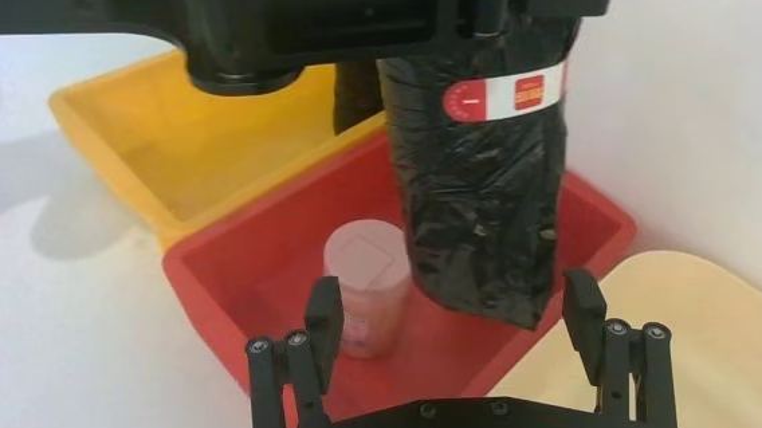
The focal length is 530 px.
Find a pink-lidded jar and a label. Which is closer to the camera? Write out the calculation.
Pink-lidded jar: at (365, 251), depth ≈ 28.9 cm
Label: at (502, 97), depth ≈ 13.2 cm
Depths: 13.2 < 28.9
Answer: label
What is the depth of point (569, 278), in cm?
16.2
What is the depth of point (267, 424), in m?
0.110
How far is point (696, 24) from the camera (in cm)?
27.4
